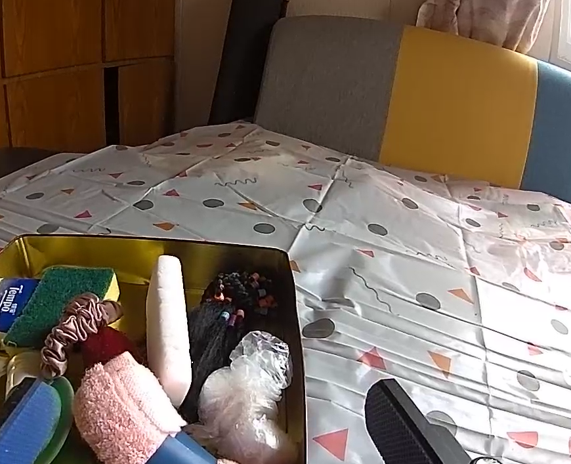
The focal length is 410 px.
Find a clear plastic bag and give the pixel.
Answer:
(253, 386)

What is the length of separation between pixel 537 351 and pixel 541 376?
4.2 centimetres

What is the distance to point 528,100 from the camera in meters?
0.849

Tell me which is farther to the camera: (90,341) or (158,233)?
(158,233)

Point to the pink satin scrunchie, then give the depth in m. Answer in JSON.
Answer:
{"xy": [74, 329], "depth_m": 0.229}

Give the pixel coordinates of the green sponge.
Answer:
(63,297)

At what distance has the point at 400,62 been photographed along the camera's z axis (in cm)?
96.5

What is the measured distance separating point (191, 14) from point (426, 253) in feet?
4.345

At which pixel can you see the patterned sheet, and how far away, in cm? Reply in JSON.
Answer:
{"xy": [506, 333], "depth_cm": 39.8}

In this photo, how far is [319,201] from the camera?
0.622 m

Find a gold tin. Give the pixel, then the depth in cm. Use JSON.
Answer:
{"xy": [145, 245], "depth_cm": 36.7}

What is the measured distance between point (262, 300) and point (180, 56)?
4.646 feet

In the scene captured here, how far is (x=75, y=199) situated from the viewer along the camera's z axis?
55.2cm

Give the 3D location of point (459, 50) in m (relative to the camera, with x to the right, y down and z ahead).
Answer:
(0.465, -0.465, 0.902)

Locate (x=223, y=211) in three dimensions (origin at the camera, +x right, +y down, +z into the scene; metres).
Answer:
(-0.085, -0.028, 0.555)

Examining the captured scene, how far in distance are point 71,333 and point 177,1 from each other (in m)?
1.537

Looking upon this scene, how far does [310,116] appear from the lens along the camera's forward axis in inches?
42.33

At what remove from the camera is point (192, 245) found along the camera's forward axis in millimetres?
368

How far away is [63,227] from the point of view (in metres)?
0.471

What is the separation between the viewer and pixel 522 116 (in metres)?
0.860

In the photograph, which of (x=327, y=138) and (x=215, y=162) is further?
(x=327, y=138)

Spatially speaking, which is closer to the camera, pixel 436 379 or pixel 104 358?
pixel 104 358
